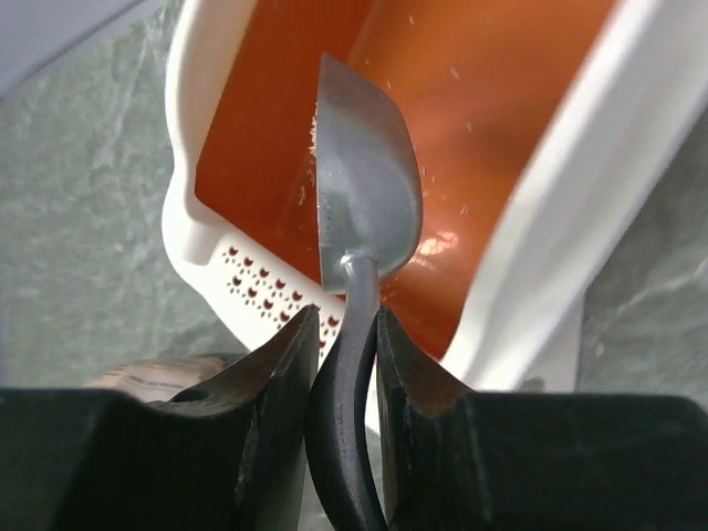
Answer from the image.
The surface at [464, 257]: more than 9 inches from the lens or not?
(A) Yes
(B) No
(A)
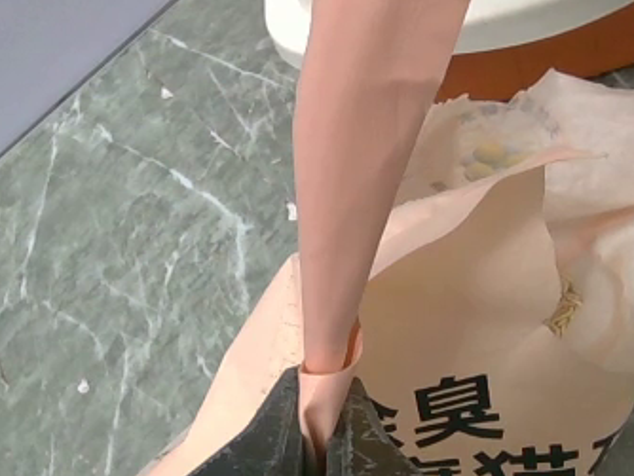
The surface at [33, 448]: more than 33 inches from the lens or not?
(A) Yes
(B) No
(B)
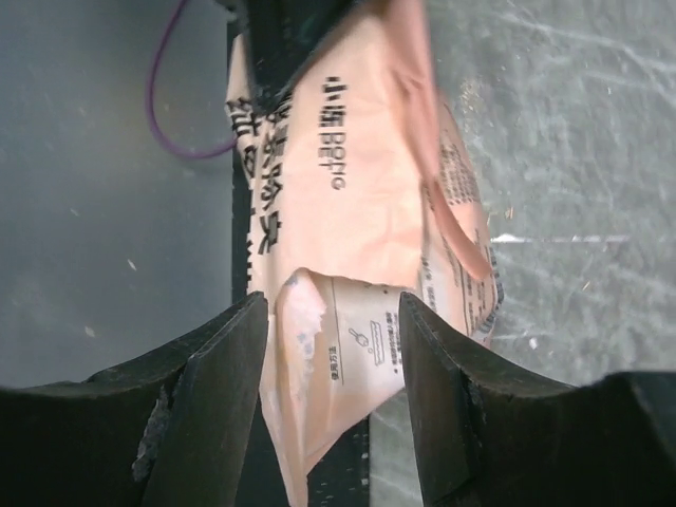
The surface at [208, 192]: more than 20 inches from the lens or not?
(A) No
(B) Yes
(A)
